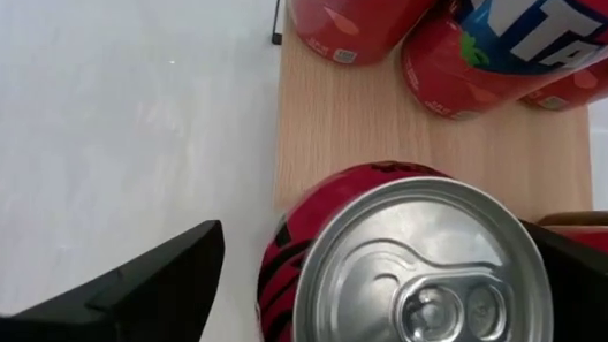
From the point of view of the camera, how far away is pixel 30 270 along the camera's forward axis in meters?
0.298

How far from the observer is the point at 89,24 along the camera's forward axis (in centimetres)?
33.3

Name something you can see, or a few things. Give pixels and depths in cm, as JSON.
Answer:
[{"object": "shelf", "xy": [335, 121], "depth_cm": 19.9}, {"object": "red can", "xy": [417, 276], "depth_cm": 7.0}]

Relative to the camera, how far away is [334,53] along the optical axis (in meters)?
0.189

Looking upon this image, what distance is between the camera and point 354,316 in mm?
68

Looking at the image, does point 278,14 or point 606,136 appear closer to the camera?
point 278,14

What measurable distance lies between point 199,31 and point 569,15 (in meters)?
0.303

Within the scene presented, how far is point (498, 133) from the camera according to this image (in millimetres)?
214

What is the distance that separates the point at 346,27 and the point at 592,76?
12.2cm

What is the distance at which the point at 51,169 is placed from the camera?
311 millimetres

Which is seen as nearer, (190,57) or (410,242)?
(410,242)

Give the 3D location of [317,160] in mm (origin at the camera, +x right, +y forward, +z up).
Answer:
(7, 194, 5)

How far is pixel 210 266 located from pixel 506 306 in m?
0.068

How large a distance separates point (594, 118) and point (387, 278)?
46.5 cm

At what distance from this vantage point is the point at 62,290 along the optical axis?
299mm

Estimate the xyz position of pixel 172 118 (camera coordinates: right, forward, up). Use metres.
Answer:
(-0.114, 0.332, 0.046)

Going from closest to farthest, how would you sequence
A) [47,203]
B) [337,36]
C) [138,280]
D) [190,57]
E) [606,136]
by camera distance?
[138,280] < [337,36] < [47,203] < [190,57] < [606,136]

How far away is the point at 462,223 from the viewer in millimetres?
73
